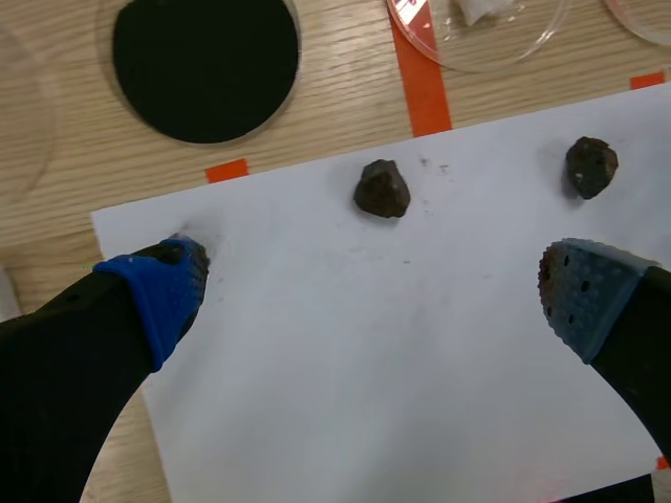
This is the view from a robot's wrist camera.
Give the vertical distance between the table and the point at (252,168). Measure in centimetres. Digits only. 0.0
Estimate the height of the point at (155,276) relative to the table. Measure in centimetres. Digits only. 11.3
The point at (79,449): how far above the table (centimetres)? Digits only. 13.4
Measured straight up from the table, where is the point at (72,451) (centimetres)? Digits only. 13.5
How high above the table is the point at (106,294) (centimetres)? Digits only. 12.6
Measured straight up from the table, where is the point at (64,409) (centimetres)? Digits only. 13.7
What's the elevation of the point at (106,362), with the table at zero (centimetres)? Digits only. 12.7
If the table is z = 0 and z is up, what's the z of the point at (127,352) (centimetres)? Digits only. 12.1
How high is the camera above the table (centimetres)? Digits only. 20.5
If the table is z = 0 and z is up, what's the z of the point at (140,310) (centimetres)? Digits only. 11.7
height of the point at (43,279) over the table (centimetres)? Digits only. 0.0
